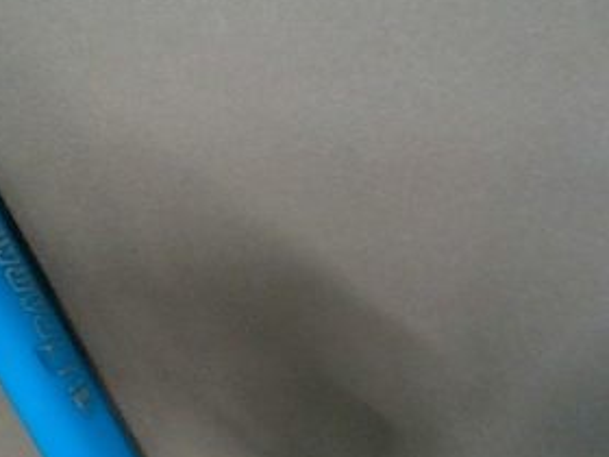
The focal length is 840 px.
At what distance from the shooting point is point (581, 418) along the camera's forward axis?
6.13 inches

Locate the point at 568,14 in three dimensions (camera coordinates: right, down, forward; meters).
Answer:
(0.043, -0.035, 0.141)

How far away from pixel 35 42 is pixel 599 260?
10.5 centimetres

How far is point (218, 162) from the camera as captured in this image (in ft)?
0.483

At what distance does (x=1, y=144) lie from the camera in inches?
5.81

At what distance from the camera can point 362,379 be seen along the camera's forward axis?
155 mm

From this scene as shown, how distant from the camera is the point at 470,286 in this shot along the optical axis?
15.1 centimetres

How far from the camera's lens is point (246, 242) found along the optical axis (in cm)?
15.0

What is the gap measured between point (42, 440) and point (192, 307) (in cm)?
3.6

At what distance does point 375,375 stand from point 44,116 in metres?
0.075

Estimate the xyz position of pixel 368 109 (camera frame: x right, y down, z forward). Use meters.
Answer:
(0.011, -0.020, 0.145)

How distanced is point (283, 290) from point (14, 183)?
0.171ft

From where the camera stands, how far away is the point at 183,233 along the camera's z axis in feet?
0.493

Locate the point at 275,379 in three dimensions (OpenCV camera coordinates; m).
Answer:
(-0.006, 0.028, 0.156)

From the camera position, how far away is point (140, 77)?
14.4 cm

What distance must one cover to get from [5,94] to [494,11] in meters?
0.085

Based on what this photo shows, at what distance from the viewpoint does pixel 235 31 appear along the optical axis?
14.2 cm
